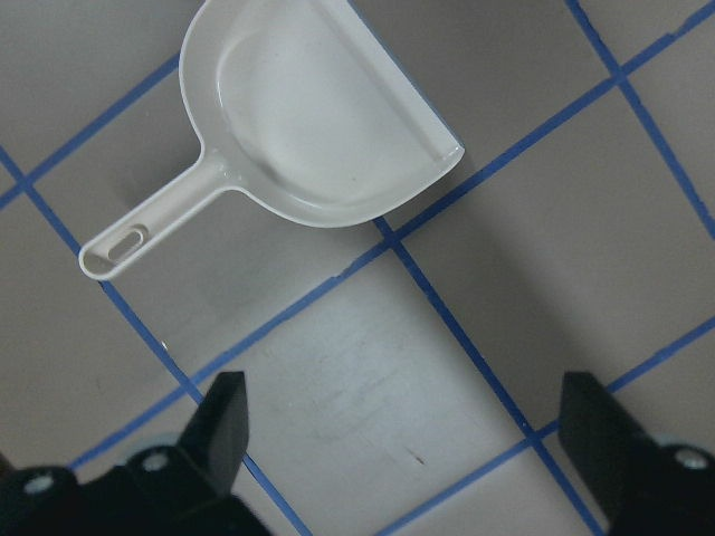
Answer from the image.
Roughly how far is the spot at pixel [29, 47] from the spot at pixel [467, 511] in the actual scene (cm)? Estimated: 59.3 cm.
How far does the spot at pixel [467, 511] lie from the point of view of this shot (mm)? 486 mm, roughly.
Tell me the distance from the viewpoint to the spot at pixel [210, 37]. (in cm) 43.6 cm or so.
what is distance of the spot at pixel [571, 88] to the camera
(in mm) 466 mm.
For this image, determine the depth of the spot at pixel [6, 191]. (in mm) Maybe 480 mm.
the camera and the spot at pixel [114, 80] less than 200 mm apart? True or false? false
